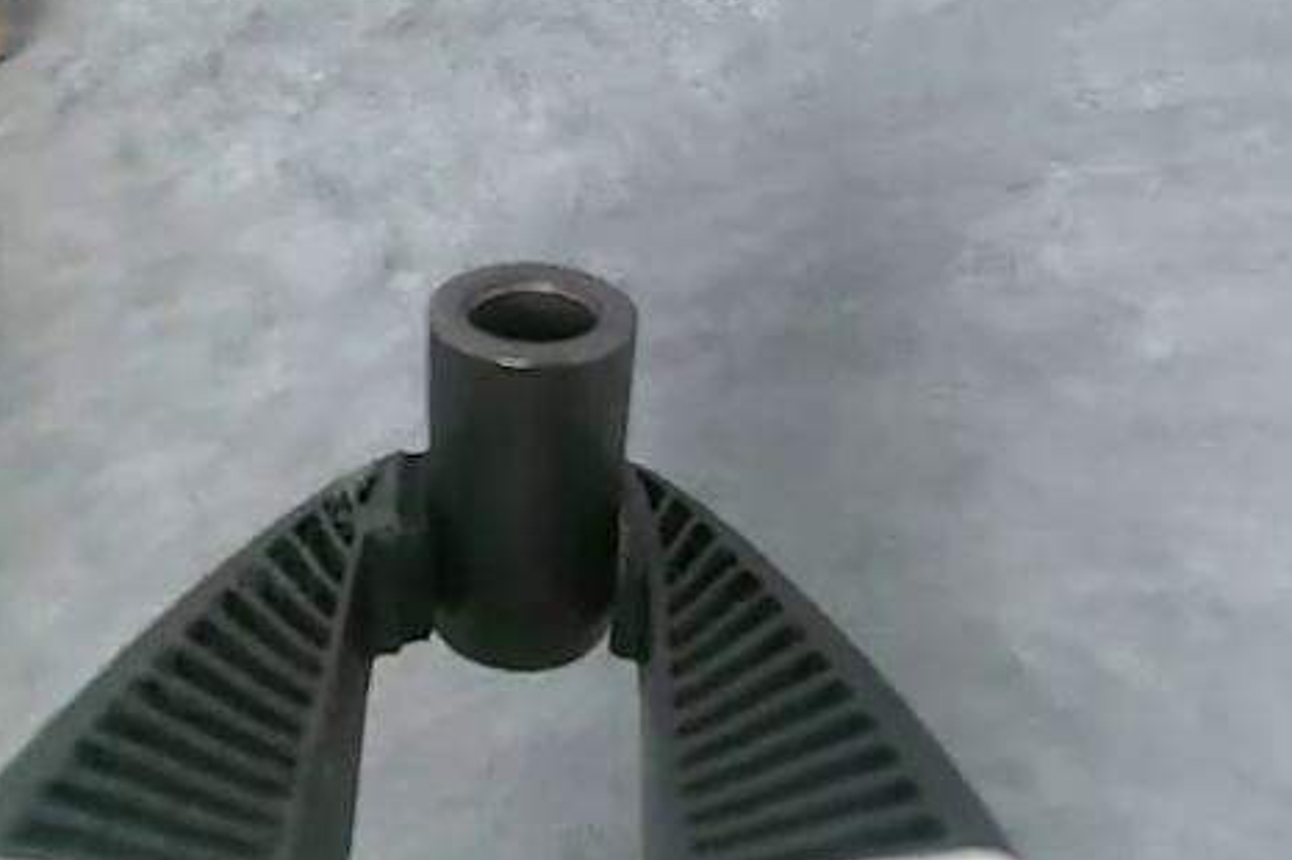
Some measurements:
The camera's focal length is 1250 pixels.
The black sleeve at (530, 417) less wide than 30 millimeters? yep
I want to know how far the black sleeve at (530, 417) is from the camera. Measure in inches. 4.5 inches
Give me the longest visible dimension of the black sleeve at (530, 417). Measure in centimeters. 4.2 centimeters
